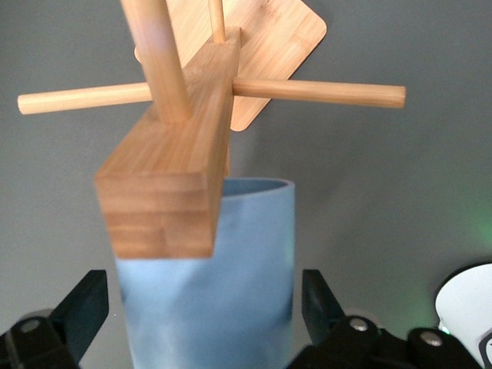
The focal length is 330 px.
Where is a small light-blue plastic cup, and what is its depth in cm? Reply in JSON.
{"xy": [216, 312], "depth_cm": 11.1}
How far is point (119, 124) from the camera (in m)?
0.438
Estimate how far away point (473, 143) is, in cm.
40.9
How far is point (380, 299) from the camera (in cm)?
53.9
